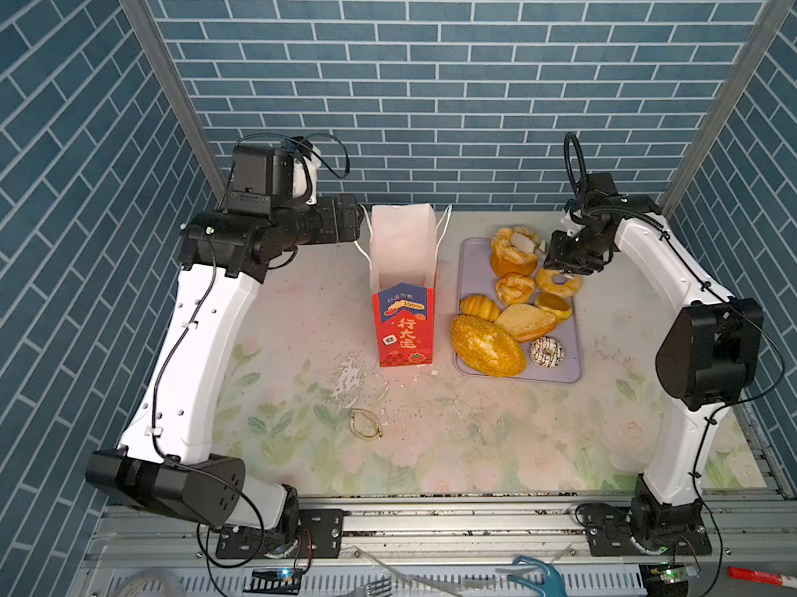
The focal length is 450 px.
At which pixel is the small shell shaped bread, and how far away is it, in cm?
(512, 287), 103.4 cm
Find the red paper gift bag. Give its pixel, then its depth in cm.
(403, 233), 93.0 cm
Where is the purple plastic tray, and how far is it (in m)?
(476, 274), 1.112 m
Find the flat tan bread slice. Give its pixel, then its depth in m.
(525, 322), 0.972 m
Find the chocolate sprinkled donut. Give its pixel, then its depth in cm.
(545, 352), 95.0 cm
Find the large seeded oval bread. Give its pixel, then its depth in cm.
(480, 343), 90.7 cm
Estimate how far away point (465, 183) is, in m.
1.199
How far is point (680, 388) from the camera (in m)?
0.544
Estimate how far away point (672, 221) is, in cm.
127.0
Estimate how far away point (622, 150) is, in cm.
112.7
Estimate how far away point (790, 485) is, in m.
0.844
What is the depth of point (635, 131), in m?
1.085
